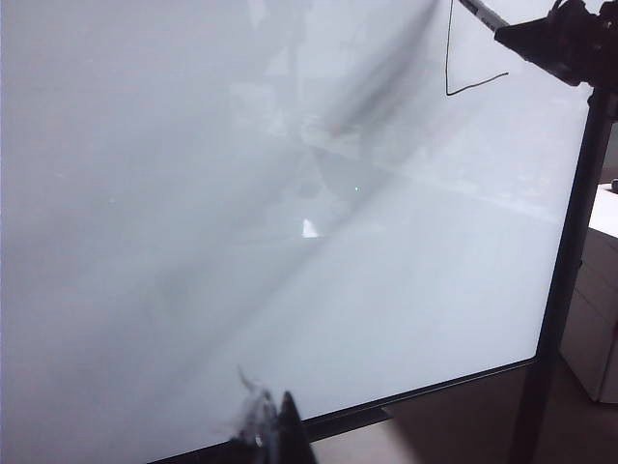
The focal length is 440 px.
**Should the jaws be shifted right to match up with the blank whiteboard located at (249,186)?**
No.

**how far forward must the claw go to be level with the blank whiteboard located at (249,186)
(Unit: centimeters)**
37.9 centimeters.

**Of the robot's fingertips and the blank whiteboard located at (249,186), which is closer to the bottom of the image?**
The robot's fingertips.

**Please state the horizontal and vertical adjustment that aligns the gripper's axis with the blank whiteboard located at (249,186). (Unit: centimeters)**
6.9 centimeters to the left / 10.8 centimeters down.

